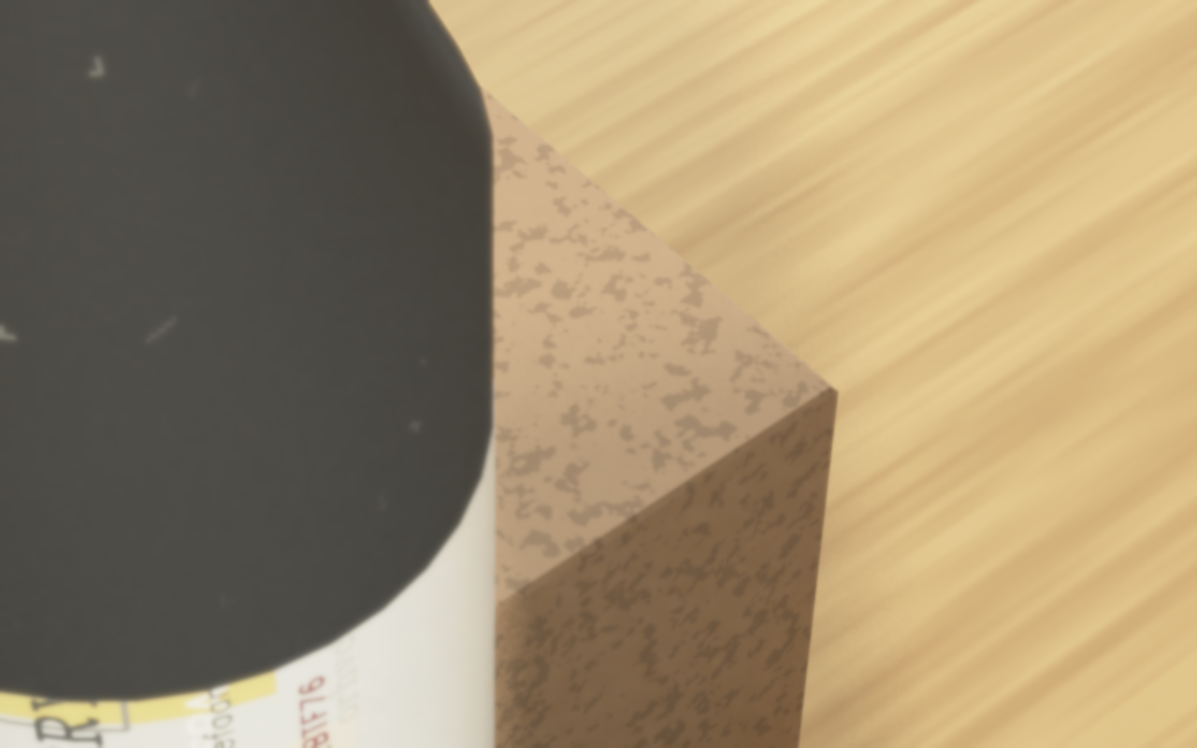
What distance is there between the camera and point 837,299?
1.909 feet

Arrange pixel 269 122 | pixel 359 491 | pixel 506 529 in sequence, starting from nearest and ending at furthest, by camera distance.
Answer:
pixel 269 122 → pixel 359 491 → pixel 506 529

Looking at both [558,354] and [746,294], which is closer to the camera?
[558,354]

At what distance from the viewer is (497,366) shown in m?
0.456

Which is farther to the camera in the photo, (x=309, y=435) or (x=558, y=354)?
(x=558, y=354)

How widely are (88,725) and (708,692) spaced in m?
0.155

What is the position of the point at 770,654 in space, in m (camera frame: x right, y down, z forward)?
(0.024, 0.039, 0.489)

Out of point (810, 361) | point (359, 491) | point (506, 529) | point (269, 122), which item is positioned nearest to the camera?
point (269, 122)

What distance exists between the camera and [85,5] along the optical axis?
0.970 feet

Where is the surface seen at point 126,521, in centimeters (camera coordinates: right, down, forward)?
(-4.3, 1.3, 32.0)

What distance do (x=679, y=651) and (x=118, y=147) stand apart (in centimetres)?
18.5

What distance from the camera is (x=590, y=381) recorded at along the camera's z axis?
0.455 meters

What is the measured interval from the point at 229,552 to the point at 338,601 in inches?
0.71

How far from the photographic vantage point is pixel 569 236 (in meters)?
0.472

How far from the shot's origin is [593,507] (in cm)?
44.1

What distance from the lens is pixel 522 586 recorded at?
432 mm

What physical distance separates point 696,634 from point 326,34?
176 millimetres

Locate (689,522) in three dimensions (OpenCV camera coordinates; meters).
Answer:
(0.012, 0.019, 0.450)

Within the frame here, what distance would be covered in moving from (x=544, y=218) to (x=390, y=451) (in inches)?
5.69

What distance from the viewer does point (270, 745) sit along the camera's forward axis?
35.2 centimetres

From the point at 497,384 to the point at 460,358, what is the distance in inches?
4.57

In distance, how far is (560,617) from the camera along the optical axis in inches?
17.39

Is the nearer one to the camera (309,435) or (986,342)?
(309,435)
